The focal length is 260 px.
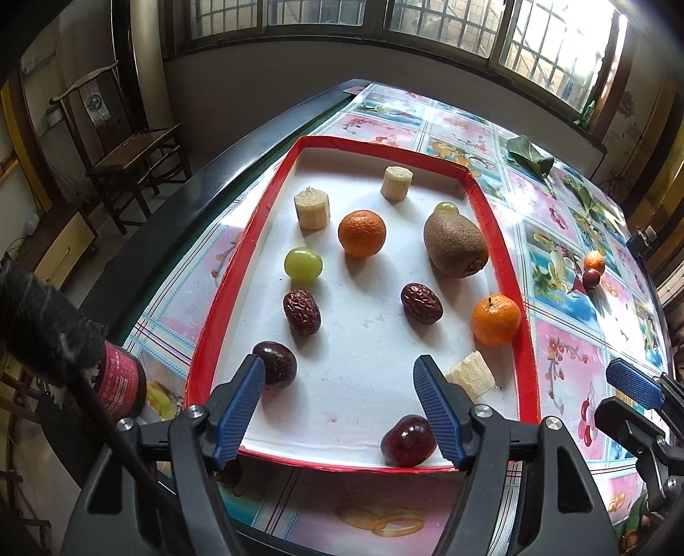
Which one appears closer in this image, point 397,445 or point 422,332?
point 397,445

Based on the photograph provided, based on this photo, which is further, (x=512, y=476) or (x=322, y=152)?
(x=322, y=152)

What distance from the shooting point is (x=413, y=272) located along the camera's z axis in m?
0.201

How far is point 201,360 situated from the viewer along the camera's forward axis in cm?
12.7

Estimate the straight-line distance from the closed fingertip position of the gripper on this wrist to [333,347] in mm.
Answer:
32

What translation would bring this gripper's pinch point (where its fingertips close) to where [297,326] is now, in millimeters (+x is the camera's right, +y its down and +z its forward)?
(-25, -13, 24)

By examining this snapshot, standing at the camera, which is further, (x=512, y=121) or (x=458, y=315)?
(x=512, y=121)

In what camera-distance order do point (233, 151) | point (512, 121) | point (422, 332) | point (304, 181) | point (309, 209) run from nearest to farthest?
point (422, 332) < point (309, 209) < point (304, 181) < point (233, 151) < point (512, 121)

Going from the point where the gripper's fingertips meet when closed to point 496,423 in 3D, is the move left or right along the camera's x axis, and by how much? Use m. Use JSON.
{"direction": "right", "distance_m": 0.050}

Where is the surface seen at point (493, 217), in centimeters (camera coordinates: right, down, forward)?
(14.7, -6.9, 21.5)

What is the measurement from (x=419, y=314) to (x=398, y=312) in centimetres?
1.7

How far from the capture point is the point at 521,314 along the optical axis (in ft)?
0.517

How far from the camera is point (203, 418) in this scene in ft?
0.223

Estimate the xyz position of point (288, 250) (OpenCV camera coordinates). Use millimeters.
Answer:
(-40, -30, 201)

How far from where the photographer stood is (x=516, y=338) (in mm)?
157

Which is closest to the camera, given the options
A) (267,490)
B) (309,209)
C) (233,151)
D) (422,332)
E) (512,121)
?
(267,490)

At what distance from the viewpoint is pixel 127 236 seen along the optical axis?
43.83 inches

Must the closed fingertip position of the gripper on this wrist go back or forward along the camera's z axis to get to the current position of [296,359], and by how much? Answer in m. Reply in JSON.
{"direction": "forward", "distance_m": 0.025}

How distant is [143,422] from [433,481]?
0.611 feet

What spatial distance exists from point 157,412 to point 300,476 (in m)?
0.099

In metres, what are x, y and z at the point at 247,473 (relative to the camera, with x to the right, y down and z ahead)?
(-0.052, 0.104, 0.116)

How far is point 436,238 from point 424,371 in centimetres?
11.8

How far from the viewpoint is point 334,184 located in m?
0.253

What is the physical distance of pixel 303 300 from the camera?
15.8cm

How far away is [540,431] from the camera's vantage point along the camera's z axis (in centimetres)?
5.9

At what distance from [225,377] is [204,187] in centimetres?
19.9

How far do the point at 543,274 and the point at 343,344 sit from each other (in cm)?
23.1
